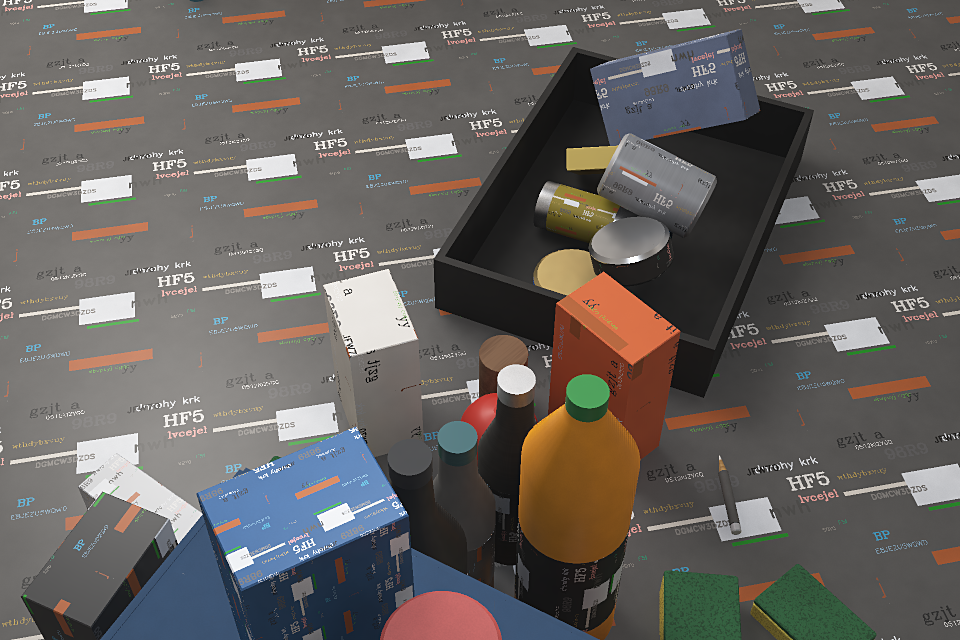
Judging from the image, how far is the can at (x=632, y=250) from the box at (x=98, y=569), in centimeters? Format: JSON
Answer:
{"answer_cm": 61.3}
Does the can at (x=632, y=250) appear closer to the camera than the box at (x=98, y=569) in this picture? Format: JSON
Answer:
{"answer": false}
What distance separates the surface at (x=907, y=203) from the camera, in centimeters? Format: JSON
Answer:
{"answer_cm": 143.2}
How far is the surface at (x=517, y=344) from me, looking through this camera, in centimeters? Format: JSON
Answer:
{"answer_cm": 118.8}
